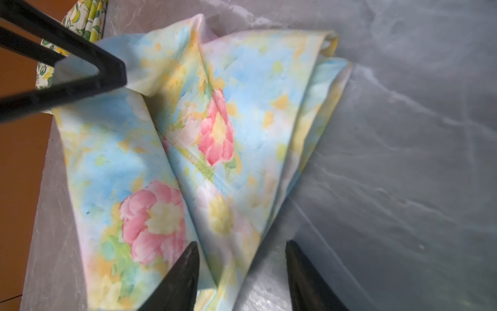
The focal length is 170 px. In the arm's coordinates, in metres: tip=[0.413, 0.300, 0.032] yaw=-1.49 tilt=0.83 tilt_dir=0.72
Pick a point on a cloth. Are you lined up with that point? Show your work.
Cloth: at (230, 101)
Where the gripper would land, going straight down: (244, 248)
Error right in the image ~ 0.001 m
Error up in the image ~ 0.074 m
Image right, in the arm's axes = (cos(yaw), sin(yaw)) = (cos(-1.49), sin(-1.49)) = (0.081, -0.997)
Image up, in the arm's axes = (-sin(yaw), cos(yaw)) = (0.997, 0.081)
Move = error right * image right + error up * image up = 0.001 * (0.081, -0.997) + 0.074 * (0.997, 0.081) = (0.074, 0.005) m
New position = tip + move = (0.413, 0.300) + (0.074, 0.005) = (0.487, 0.305) m
Length of the move = sqrt(0.074**2 + 0.005**2) = 0.074 m
Lined up (within 0.02 m)? 0.074 >= 0.02, so no
